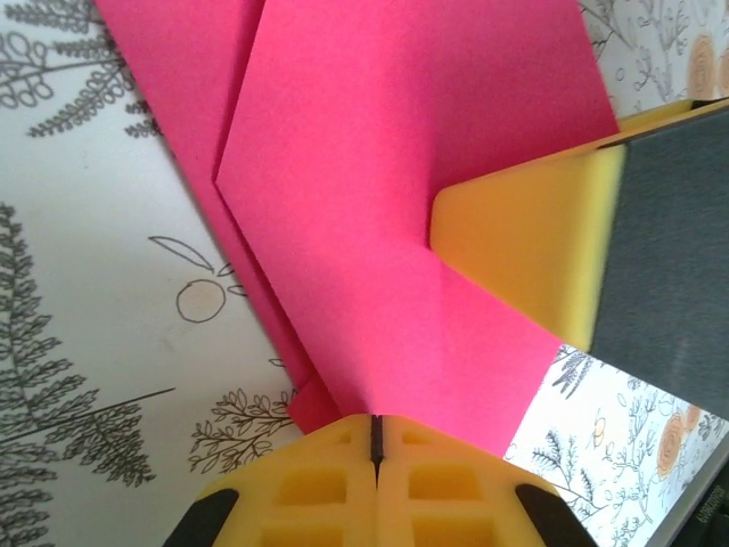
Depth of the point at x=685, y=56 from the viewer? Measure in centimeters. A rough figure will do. about 20 centimeters
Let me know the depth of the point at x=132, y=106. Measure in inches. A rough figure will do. about 3 inches
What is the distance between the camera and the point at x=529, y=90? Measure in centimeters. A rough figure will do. about 9 centimeters
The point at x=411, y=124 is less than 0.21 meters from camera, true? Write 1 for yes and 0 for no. 1
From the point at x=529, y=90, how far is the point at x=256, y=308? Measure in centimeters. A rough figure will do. about 7 centimeters
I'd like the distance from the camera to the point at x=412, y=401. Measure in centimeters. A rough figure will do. about 10 centimeters
